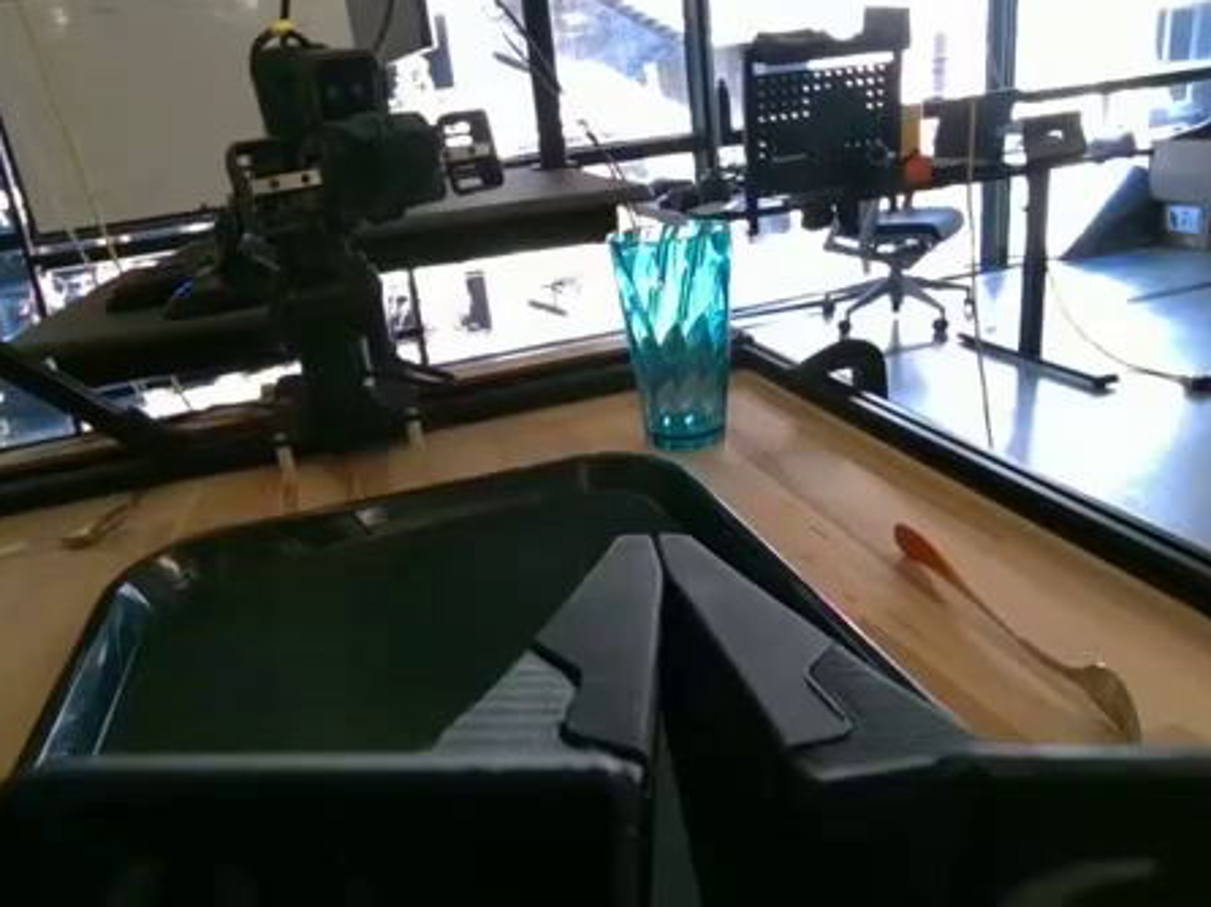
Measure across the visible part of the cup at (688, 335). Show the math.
Actual size ≈ 7.4 cm
Edge pixels: (628, 335), (729, 335)
Size in the image = 729 - 628 = 101 px
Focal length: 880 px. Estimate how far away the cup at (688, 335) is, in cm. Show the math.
Distance from the camera = focal length · actual size / size in the image = 880 · 7.4 / 101 = 64.5 cm
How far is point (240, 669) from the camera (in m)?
0.441
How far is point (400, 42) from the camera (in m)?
1.033
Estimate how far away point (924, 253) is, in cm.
342.3
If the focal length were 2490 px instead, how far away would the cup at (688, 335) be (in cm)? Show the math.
Distance from the camera = focal length · actual size / size in the image = 2490 · 7.4 / 101 = 182.4 cm
